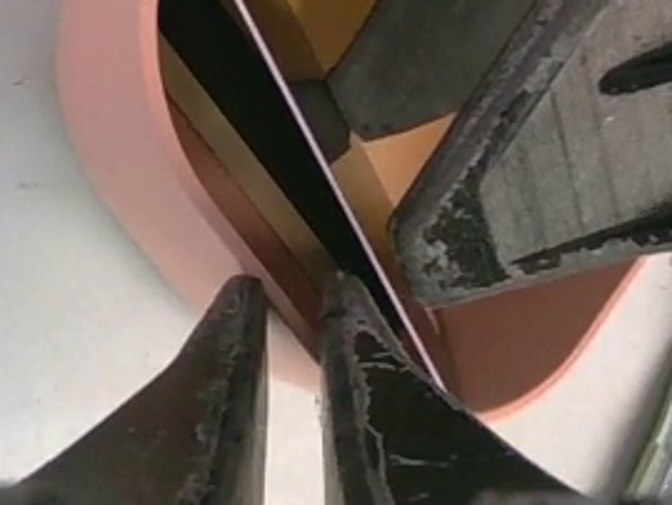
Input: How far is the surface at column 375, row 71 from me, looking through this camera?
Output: 0.182 m
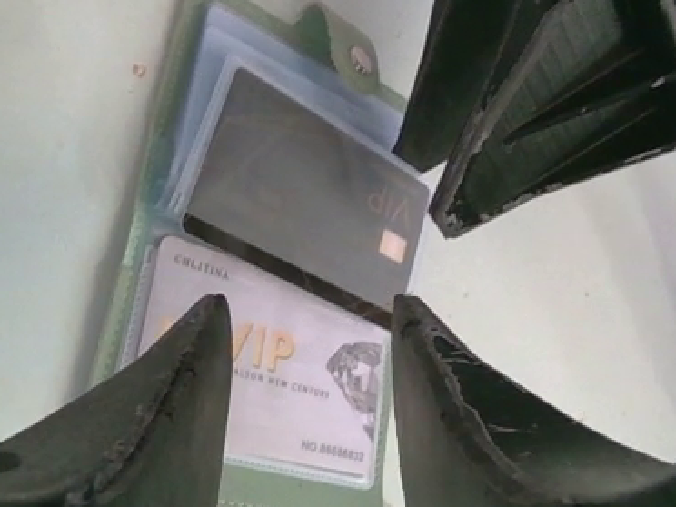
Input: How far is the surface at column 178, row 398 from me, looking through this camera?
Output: 0.095 m
